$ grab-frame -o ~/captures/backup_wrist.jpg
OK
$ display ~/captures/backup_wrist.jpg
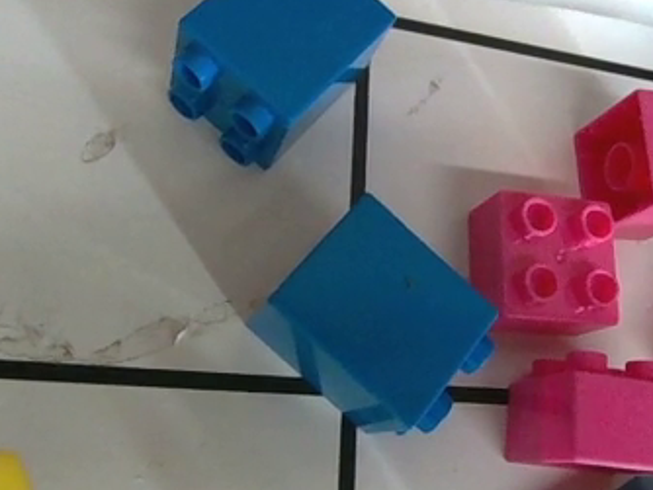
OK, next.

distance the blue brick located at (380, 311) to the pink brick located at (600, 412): 2 in
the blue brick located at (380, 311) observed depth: 6 in
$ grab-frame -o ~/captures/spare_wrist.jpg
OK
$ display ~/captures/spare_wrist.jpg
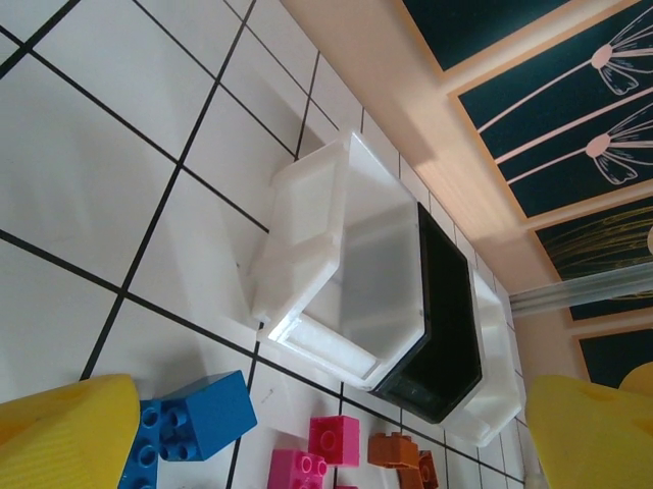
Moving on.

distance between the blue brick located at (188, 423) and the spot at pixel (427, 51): 19 in
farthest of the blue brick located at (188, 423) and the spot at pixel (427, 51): the spot at pixel (427, 51)
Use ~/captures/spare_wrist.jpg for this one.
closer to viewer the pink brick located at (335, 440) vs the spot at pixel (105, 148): the spot at pixel (105, 148)
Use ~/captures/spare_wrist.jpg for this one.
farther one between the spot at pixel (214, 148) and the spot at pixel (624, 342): the spot at pixel (624, 342)
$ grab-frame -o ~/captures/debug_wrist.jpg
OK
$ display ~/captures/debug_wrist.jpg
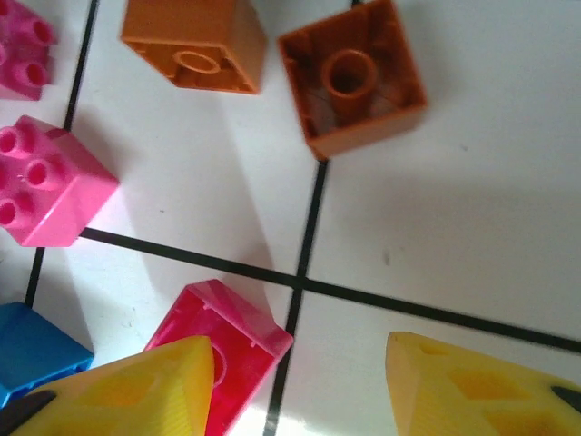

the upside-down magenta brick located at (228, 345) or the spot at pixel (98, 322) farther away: the spot at pixel (98, 322)
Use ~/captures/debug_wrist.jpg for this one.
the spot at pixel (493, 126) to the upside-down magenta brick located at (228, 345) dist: 4 in
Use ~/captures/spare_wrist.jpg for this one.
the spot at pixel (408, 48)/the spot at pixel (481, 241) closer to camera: the spot at pixel (408, 48)
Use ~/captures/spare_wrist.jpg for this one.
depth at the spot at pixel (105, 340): 8 in
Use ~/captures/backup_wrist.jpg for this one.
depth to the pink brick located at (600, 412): 6 in
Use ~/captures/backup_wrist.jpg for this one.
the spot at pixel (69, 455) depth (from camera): 7 in
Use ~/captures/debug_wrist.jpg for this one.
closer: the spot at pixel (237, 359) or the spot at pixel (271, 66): the spot at pixel (237, 359)
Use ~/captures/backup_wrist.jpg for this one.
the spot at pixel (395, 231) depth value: 6 in
